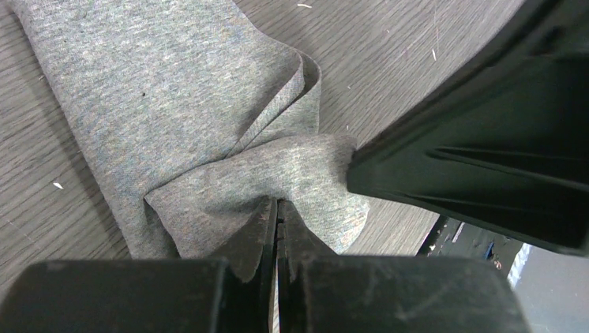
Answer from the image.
How far does the camera sit from the point at 346,238? A rough figure will do. Write numbers in words.
Answer:
Sixteen centimetres
Give me the range from the camera to the point at 141,173. A rough figure will do. Write numbers in words.
Answer:
Twelve centimetres
Which of the point at 428,172 or the point at 409,63 is the shorter distance from the camera?
Answer:
The point at 428,172
Distance of the point at 261,233 from the lens? A rough figure will do. Write numbers in words.
Answer:
Ten centimetres
How far does the camera sit from the point at 519,185? A rough figure will do. Write numbers in words.
Answer:
Twelve centimetres
